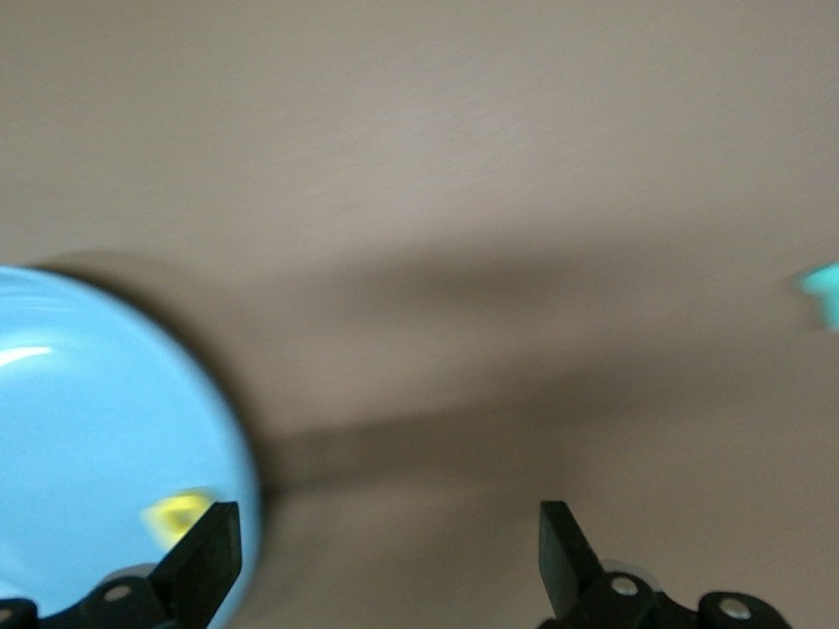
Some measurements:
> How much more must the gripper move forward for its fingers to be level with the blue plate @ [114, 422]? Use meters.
~0.062 meters
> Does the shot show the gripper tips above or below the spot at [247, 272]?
below
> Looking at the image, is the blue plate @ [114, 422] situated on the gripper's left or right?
left
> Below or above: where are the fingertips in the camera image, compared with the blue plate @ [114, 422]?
below
